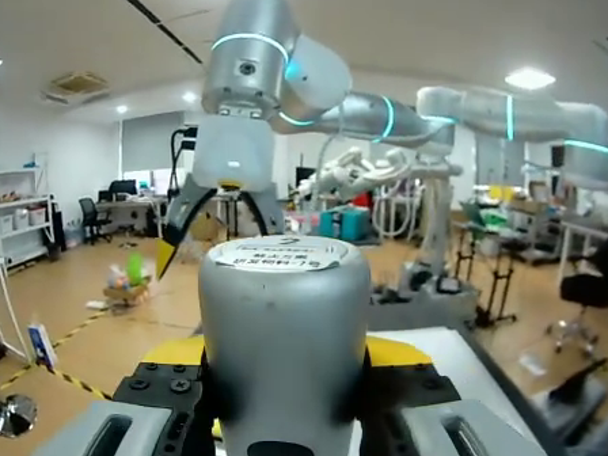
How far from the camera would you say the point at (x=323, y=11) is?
2.060 m
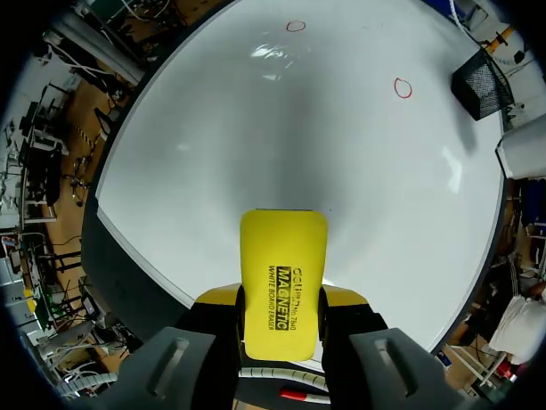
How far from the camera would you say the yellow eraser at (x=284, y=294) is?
0.091 m
